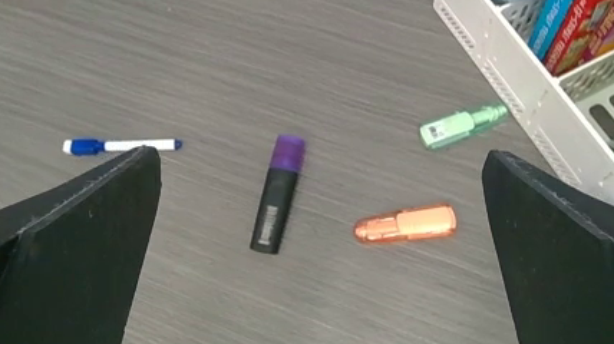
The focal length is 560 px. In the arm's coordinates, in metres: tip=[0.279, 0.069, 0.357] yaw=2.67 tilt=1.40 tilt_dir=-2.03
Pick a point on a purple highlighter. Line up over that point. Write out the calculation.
Purple highlighter: at (287, 158)
Spot straight below the gripper: (352, 329)
Error right in the image ≈ -0.056 m
Error up in the image ≈ 0.140 m
Image right, in the arm's axes = (cos(yaw), sin(yaw)) = (cos(2.67), sin(2.67)) = (-0.891, 0.454)
Image up, in the arm's axes = (-sin(yaw), cos(yaw)) = (-0.454, -0.891)
Move = error right × image right + error up × image up = -0.056 × (-0.891, 0.454) + 0.140 × (-0.454, -0.891) = (-0.014, -0.150) m
Target = tip + move = (0.279, 0.069) + (-0.014, -0.150) = (0.265, -0.081) m
Length of the move = √((-0.014)² + (-0.150)²) = 0.151 m
Lined up already (within 0.02 m)? 0.151 ≥ 0.02, so no
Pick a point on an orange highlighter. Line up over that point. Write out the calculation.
Orange highlighter: at (433, 220)
Spot straight below the gripper: (352, 329)
Error right in the image ≈ 0.070 m
Error up in the image ≈ 0.084 m
Image right, in the arm's axes = (cos(yaw), sin(yaw)) = (cos(2.67), sin(2.67)) = (-0.891, 0.454)
Image up, in the arm's axes = (-sin(yaw), cos(yaw)) = (-0.454, -0.891)
Move = error right × image right + error up × image up = 0.070 × (-0.891, 0.454) + 0.084 × (-0.454, -0.891) = (-0.101, -0.043) m
Target = tip + move = (0.279, 0.069) + (-0.101, -0.043) = (0.178, 0.026) m
Length of the move = √((-0.101)² + (-0.043)²) = 0.110 m
Lined up already (within 0.02 m)? 0.110 ≥ 0.02, so no
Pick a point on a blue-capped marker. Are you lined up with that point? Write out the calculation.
Blue-capped marker: at (79, 146)
Spot straight below the gripper: (352, 329)
Error right in the image ≈ -0.254 m
Error up in the image ≈ 0.158 m
Image right, in the arm's axes = (cos(yaw), sin(yaw)) = (cos(2.67), sin(2.67)) = (-0.891, 0.454)
Image up, in the arm's axes = (-sin(yaw), cos(yaw)) = (-0.454, -0.891)
Move = error right × image right + error up × image up = -0.254 × (-0.891, 0.454) + 0.158 × (-0.454, -0.891) = (0.155, -0.256) m
Target = tip + move = (0.279, 0.069) + (0.155, -0.256) = (0.434, -0.187) m
Length of the move = √(0.155² + (-0.256)²) = 0.299 m
Lined up (within 0.02 m)? 0.299 ≥ 0.02, so no
